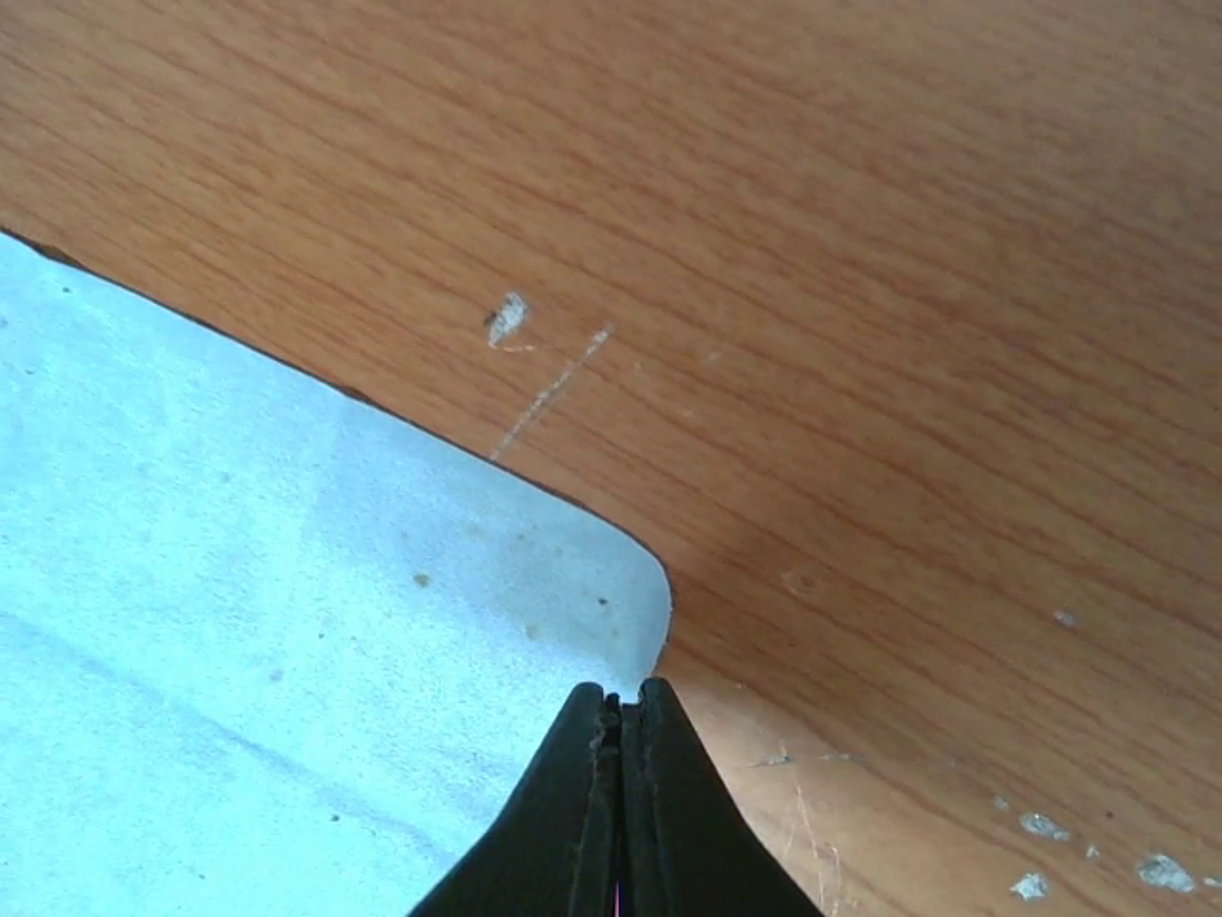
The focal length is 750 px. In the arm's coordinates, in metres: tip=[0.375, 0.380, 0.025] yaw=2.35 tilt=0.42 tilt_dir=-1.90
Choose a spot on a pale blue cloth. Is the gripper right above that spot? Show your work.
Pale blue cloth: at (298, 631)
Going straight down, the gripper lands at: (639, 671)
Offset right in the picture ≈ -0.055 m
Offset up in the picture ≈ 0.002 m
Picture right, in the arm's axes = (cos(yaw), sin(yaw)) = (cos(2.35), sin(2.35)) = (-0.703, 0.711)
Picture up, in the arm's axes = (-sin(yaw), cos(yaw)) = (-0.711, -0.703)
Move = offset right × picture right + offset up × picture up = -0.055 × (-0.703, 0.711) + 0.002 × (-0.711, -0.703) = (0.037, -0.041) m
Goal = tip + move = (0.375, 0.380) + (0.037, -0.041) = (0.412, 0.339) m
Distance to move = √(0.037² + (-0.041)²) = 0.055 m
Lined up (within 0.02 m)? 0.055 ≥ 0.02, so no
